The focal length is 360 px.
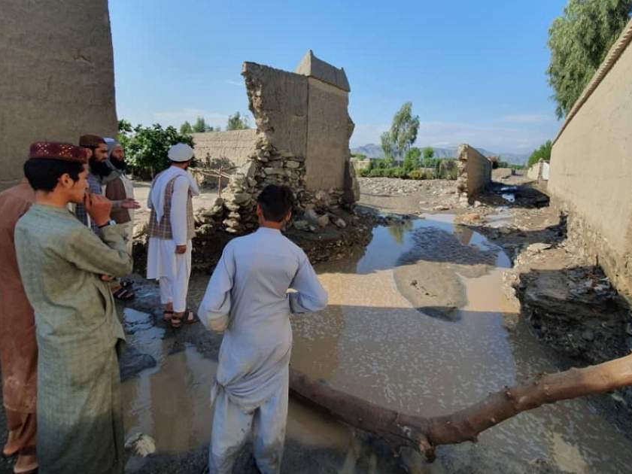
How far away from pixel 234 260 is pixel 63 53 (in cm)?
352

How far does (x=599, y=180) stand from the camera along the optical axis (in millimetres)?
5720

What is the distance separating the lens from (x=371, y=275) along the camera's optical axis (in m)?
6.25

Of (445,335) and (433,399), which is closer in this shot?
(433,399)

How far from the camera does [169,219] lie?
11.3 feet

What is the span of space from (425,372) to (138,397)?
2401 mm

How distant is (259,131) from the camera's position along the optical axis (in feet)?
22.4

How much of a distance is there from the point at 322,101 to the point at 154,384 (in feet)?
21.0

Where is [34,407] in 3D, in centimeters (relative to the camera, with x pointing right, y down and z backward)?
(-139, 84, -182)

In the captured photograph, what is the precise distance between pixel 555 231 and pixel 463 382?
25.1 feet

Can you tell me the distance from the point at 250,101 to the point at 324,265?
3290 millimetres

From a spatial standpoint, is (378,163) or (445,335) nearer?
(445,335)

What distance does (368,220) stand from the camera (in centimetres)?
1058

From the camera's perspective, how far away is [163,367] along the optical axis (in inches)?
120

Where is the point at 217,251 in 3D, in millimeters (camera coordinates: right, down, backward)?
(-1616, 240, -6037)

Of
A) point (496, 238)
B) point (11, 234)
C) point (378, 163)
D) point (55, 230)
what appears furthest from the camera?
point (378, 163)

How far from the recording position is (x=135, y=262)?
17.8 feet

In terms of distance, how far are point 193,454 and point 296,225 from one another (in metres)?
5.19

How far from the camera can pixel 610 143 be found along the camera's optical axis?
5.32m

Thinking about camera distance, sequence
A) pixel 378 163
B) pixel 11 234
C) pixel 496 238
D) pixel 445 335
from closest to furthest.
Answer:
pixel 11 234, pixel 445 335, pixel 496 238, pixel 378 163

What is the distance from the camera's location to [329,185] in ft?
27.4

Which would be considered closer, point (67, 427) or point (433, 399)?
point (67, 427)

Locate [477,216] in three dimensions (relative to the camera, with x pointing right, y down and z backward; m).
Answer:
(5.37, -0.69, -12.05)
